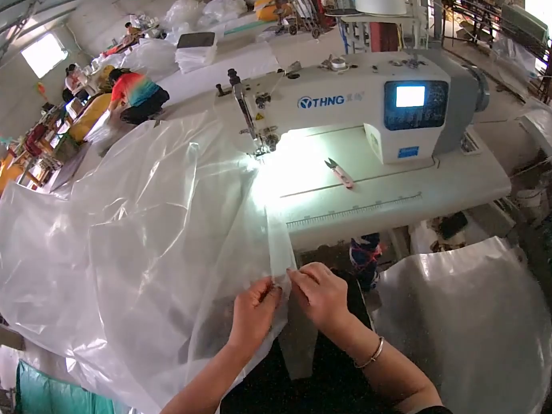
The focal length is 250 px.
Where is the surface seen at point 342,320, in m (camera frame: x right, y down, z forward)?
(0.102, 0.167, 0.330)

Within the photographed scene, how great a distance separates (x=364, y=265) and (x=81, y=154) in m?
2.526

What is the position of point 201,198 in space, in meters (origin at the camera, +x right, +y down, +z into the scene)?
(-0.162, -0.020, 0.518)

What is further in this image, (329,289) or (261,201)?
(261,201)

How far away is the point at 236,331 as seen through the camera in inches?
12.03

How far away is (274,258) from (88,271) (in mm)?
395

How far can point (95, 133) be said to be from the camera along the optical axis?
2000mm

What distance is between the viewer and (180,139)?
66.0cm

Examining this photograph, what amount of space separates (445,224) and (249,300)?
0.943 metres

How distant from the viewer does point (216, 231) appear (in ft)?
1.561

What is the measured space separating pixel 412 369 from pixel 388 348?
64 millimetres

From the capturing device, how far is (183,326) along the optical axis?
17.95 inches

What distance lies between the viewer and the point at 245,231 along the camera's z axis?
0.471 meters

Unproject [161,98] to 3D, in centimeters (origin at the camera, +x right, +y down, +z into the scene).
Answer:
(-113.7, -112.5, 212.1)

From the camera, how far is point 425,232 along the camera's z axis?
35.75 inches

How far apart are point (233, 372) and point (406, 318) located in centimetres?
61.8

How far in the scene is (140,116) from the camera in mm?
2128

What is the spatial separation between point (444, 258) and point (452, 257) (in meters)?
0.038

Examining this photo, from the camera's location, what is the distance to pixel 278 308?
0.362 m
